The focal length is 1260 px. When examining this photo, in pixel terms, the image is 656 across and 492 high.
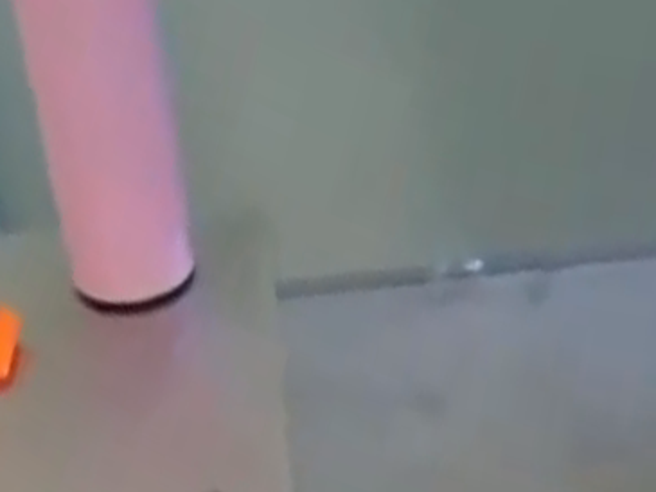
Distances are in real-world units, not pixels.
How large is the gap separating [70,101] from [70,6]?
52 millimetres

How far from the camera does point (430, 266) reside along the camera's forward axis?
2.250 meters

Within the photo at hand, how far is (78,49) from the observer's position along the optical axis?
571mm

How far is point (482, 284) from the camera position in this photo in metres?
1.951

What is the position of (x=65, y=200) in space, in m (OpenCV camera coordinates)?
(-0.132, -0.023, 0.626)

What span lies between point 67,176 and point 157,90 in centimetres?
6.8

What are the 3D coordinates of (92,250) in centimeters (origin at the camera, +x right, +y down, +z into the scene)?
(-11.9, 0.2, 63.3)

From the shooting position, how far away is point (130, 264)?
63.6 centimetres

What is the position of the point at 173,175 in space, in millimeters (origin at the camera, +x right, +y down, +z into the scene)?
(-77, -35, 623)

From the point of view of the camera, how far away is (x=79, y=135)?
1.972 ft

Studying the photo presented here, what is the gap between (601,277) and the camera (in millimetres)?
1842

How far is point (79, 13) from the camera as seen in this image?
558mm

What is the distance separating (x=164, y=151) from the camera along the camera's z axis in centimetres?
61.1

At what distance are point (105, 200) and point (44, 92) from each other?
0.059 meters

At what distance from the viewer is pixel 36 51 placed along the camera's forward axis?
0.590 meters
